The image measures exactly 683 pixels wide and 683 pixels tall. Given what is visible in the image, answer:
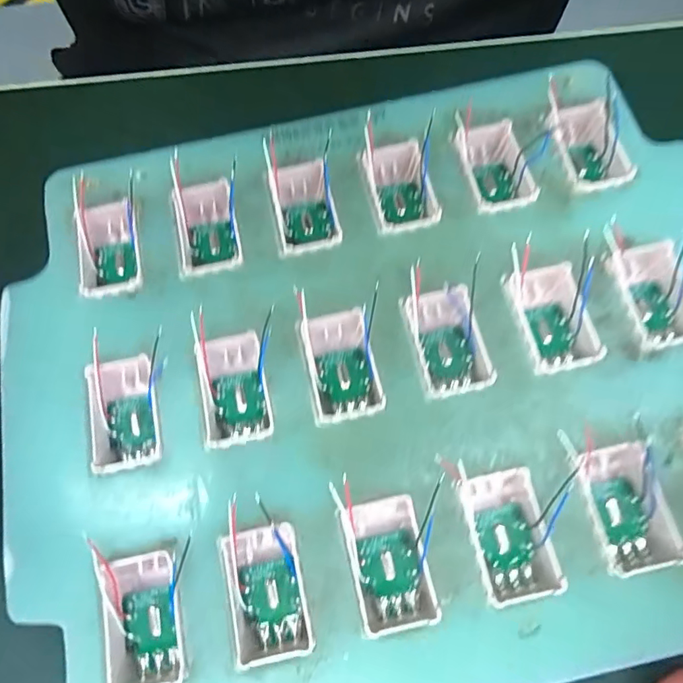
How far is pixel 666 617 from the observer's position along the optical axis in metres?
0.11

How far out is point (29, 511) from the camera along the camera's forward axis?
12.6cm

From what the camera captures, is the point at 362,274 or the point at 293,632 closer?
the point at 293,632

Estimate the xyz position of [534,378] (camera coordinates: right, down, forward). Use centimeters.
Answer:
(5.6, 1.1, 13.6)

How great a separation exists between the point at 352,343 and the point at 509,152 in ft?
0.29

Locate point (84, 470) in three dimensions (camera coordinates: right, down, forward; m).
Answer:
(-0.072, 0.037, 0.130)

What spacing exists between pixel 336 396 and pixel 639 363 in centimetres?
8.8

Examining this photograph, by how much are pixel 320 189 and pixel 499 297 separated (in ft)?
0.23

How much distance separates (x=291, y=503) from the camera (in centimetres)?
12.5

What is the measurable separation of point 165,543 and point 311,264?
9.1 cm

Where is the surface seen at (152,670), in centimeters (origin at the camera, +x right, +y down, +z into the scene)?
(-4.9, 8.6, 11.8)

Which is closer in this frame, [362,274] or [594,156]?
[362,274]

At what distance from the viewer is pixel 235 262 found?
0.494 feet

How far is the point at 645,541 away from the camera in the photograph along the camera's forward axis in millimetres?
126

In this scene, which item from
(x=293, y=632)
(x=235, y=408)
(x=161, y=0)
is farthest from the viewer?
(x=161, y=0)

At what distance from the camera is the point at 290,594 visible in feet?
0.41

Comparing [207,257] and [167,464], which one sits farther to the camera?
[207,257]

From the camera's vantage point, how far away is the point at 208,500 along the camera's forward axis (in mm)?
126

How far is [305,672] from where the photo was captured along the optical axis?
110 millimetres

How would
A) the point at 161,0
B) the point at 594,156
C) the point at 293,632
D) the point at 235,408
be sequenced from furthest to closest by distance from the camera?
1. the point at 161,0
2. the point at 594,156
3. the point at 235,408
4. the point at 293,632

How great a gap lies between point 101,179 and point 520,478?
0.534 feet

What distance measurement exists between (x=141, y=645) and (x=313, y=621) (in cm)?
4.8

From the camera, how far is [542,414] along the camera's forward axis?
0.433 ft
